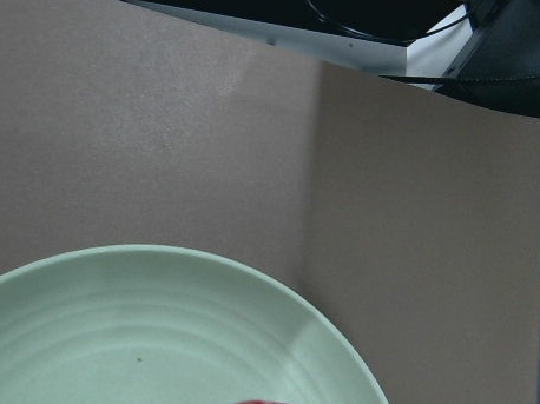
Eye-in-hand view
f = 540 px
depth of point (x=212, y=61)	0.275 meters
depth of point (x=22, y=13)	0.246 meters
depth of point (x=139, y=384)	0.228 meters
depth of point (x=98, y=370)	0.223 meters
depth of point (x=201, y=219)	0.257 meters
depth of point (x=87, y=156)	0.244 meters
